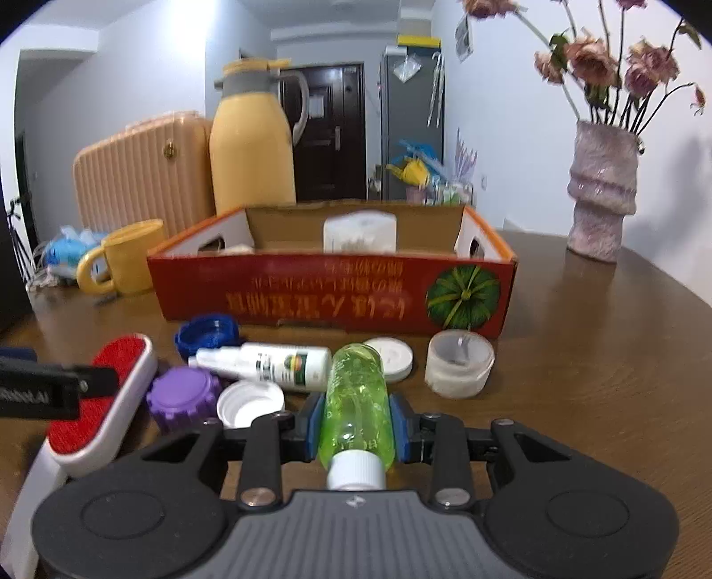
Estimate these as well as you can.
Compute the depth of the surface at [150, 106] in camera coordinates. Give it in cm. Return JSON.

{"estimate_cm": 202.6}

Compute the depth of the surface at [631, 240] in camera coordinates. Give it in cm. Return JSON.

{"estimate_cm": 56.3}

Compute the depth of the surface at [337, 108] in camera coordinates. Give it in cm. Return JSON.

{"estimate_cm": 386.0}

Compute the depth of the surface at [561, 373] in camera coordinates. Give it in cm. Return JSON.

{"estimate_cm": 22.0}

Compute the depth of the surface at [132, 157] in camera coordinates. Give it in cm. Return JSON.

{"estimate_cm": 41.8}

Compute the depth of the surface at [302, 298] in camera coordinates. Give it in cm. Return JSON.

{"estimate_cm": 26.5}

